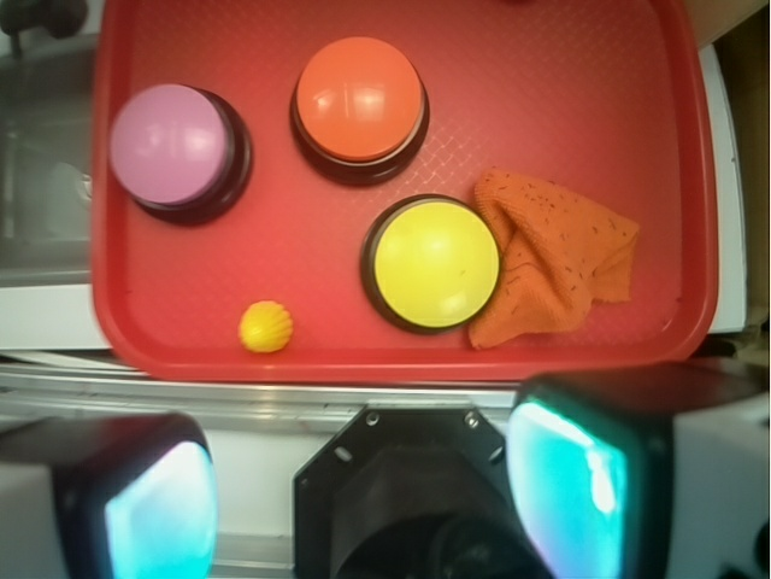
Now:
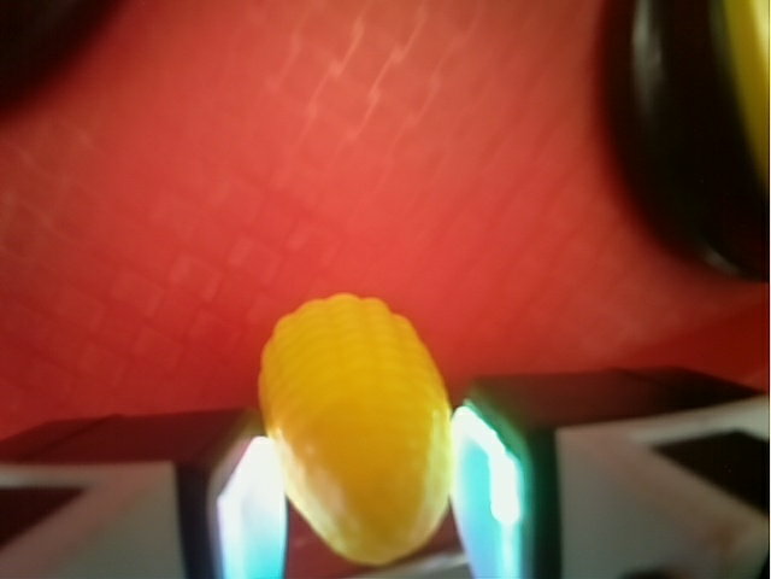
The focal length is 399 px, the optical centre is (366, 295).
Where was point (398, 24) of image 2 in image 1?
[303, 230]
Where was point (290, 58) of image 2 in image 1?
[272, 232]
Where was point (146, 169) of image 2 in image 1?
[226, 250]
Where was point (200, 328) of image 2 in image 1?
[226, 297]
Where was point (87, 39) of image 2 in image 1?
[221, 213]
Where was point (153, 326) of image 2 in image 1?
[214, 293]
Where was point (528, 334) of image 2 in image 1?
[324, 329]
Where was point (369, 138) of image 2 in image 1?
[288, 258]
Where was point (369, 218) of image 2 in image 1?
[282, 280]
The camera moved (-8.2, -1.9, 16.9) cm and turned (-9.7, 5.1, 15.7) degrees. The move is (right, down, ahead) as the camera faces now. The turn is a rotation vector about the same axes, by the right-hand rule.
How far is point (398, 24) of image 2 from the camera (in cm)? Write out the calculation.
In image 1: (303, 230)
Lens distortion: too large to triangulate
Depth: about 6.8 cm
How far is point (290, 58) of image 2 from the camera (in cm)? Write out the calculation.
In image 1: (272, 232)
Lens distortion: small
Corrected for the turn = (272, 232) rotated by (9.7, -5.1, -15.7) degrees = (206, 194)
Disparity in y = 194 - 58 = 136 px
Pixels from centre = 194 - 295 = -101 px
Depth = (focal length * move down - pixels from centre * move ahead) / disparity = (399 * (-1.9) - (-101) * 16.9) / 136 = (-758.1 - (-1706.9)) / 136 = 948.8 / 136 = 7.0 cm
